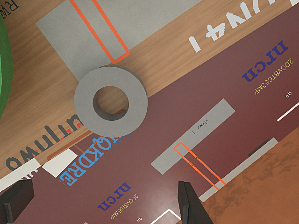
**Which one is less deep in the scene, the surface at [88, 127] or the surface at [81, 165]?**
The surface at [88, 127] is nearer the lens.

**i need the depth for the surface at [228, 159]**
It's roughly 23.9 cm from the lens.

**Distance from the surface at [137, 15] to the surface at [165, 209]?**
Approximately 20.7 cm.

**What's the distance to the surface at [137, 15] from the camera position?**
Roughly 19.5 cm.

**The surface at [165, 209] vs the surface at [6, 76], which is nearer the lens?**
The surface at [6, 76] is in front.

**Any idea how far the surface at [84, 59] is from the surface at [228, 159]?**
Just about 17.6 cm.

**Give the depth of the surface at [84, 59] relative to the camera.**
Roughly 20.6 cm.

